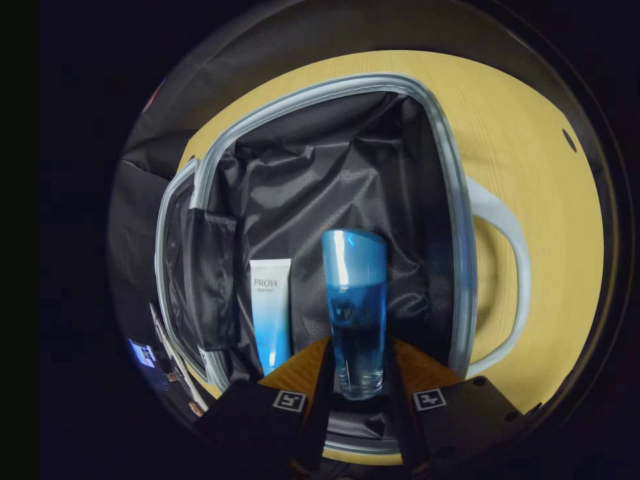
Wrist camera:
Next: the spot at [293, 176] or the blue bottle seen at [355, 306], which is closer to the camera? Use a full sentence.
Answer:
Out of the spot at [293, 176] and the blue bottle seen at [355, 306], closest to the camera is the blue bottle seen at [355, 306].
Estimate depth: the spot at [287, 388]. (Unit: m) No need to be exact. Use a full sentence.
Answer:
The photo places the spot at [287, 388] at a depth of 0.08 metres.
Length of the straight line joining the blue bottle seen at [355, 306] and the spot at [496, 337]? (Unit: m) No need to be exact. Use a full sentence.
Answer:
The 3D distance between the blue bottle seen at [355, 306] and the spot at [496, 337] comes to 0.19 metres.
Compute the depth of the spot at [351, 206] in camera coordinates. (Unit: m) No need to be exact. Use a full sentence.
Answer:
The camera's distance to the spot at [351, 206] comes out to 0.19 metres.
depth from camera for the spot at [324, 359]
(Unit: m) No need to be exact. Use a full sentence.
Answer:
Along the camera's viewing axis, the spot at [324, 359] is 0.11 metres out.
For this photo, is the spot at [339, 289] or the spot at [299, 295] closer to the camera? Use a full sentence.
Answer:
Between the spot at [339, 289] and the spot at [299, 295], the one closer to the camera is the spot at [339, 289].
Please give distance of the spot at [351, 206] from the spot at [339, 289]. (Unit: m) No need to be exact. Reply in plain English.
Answer:
Straight-line distance, the spot at [351, 206] to the spot at [339, 289]: 0.10 metres.
Tell me the distance from the viewpoint to the spot at [496, 337]. (Unit: m) No need to be exact. Use a full sentence.
Answer:
The camera depth at the spot at [496, 337] is 0.16 metres.
